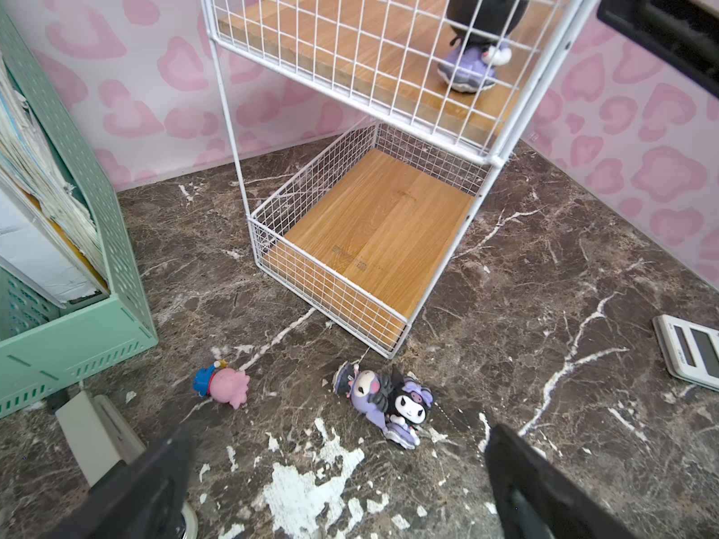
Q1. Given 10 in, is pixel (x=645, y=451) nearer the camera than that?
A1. no

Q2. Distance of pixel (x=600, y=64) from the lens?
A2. about 22.5 in

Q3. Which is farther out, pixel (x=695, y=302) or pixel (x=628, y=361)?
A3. pixel (x=695, y=302)

